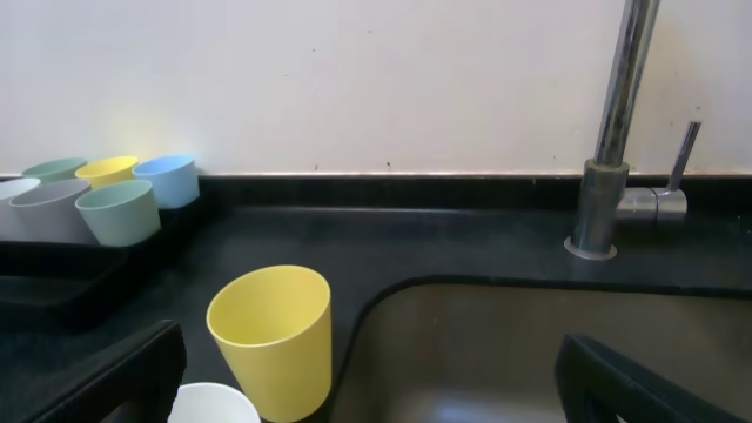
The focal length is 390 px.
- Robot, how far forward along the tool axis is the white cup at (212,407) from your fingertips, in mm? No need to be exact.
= 46
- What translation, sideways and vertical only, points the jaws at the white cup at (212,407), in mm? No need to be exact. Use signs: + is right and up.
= [-81, -98]
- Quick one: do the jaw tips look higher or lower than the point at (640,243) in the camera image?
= lower
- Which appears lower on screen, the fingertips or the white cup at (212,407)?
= the white cup at (212,407)
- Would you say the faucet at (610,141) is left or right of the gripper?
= right
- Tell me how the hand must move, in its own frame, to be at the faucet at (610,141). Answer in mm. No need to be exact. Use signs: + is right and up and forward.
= [209, -32, 268]
